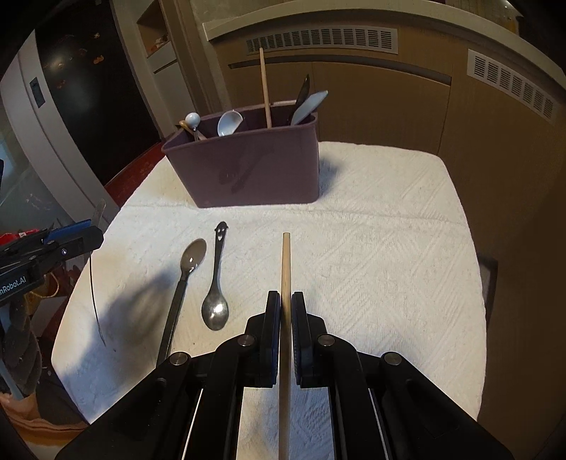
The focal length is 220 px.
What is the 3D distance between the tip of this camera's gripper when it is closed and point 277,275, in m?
0.087

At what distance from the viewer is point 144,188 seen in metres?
0.380

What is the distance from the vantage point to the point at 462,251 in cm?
18.8

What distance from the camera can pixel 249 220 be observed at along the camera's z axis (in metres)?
0.267

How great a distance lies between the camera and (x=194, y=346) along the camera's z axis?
182 millimetres

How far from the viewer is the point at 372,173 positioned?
28.3 cm

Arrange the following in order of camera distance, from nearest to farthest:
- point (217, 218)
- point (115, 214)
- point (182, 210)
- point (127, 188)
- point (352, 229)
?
1. point (352, 229)
2. point (217, 218)
3. point (182, 210)
4. point (115, 214)
5. point (127, 188)

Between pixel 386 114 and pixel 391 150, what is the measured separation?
0.351 meters

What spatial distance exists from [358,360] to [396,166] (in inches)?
12.08

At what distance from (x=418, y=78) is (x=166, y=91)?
2.051 metres

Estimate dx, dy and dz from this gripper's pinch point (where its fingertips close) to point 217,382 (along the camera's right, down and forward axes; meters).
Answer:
(-0.021, 0.007, -0.075)

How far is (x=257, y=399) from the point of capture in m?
0.146

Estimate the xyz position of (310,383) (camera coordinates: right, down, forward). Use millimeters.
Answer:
(9, 51, 65)

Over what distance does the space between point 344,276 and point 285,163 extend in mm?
131

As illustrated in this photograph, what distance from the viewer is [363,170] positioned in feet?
0.956

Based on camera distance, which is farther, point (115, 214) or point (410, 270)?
point (115, 214)

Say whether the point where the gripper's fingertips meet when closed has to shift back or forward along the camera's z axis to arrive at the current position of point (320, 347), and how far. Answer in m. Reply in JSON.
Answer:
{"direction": "back", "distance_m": 0.056}

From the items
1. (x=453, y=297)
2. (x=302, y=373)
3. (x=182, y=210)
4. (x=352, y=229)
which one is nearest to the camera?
(x=302, y=373)

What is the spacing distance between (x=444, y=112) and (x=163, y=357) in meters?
0.765

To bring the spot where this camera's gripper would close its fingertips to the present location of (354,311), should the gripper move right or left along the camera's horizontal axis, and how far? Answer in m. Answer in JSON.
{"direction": "right", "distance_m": 0.063}

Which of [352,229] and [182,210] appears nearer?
[352,229]

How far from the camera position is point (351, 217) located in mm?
240

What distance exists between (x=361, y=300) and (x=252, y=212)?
169mm

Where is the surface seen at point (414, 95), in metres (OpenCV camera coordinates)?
(0.362, -0.401, 0.425)

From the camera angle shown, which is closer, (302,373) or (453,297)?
(302,373)

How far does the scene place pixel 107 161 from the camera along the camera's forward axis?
1580mm

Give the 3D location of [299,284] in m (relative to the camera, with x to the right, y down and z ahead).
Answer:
(0.014, 0.042, 0.206)
